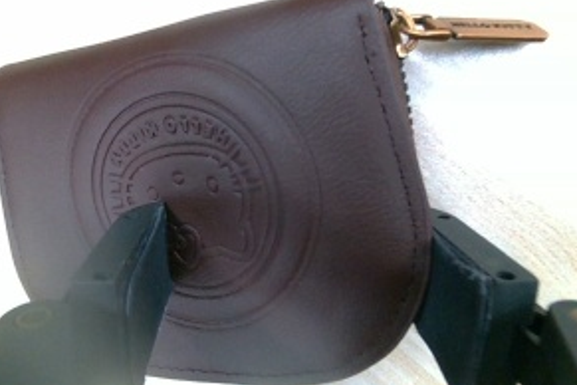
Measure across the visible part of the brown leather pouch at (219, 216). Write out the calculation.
Real size ~ 8.8 cm
Edges: (175, 24), (258, 384)
Size in the image = sqrt((258 - 175)**2 + (384 - 24)**2) = 369 px
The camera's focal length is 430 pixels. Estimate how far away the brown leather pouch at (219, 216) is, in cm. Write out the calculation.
Distance from the camera = focal length * real size / size in the image = 430 * 8.8 / 369 = 10.3 cm
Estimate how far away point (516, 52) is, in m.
0.099
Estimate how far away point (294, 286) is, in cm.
10.0
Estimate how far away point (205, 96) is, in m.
0.094
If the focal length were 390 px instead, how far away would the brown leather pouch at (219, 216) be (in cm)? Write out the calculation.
Distance from the camera = focal length * real size / size in the image = 390 * 8.8 / 369 = 9.3 cm
